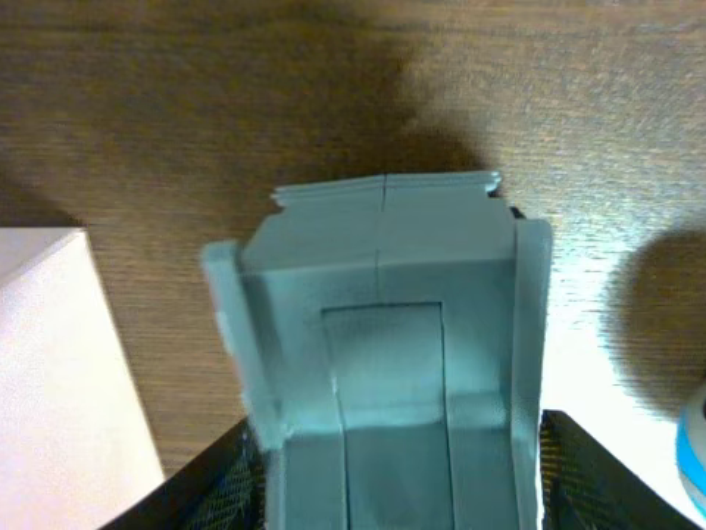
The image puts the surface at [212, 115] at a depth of 4.8 inches.
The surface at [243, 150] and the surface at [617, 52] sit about 3.7 inches from each other.
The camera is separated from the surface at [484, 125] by 4.6 inches.
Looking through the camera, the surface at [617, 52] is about 4.1 inches away.
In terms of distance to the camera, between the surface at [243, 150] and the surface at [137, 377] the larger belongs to the surface at [137, 377].
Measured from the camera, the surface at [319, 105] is 4.6 inches away.
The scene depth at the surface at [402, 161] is 4.8 inches.
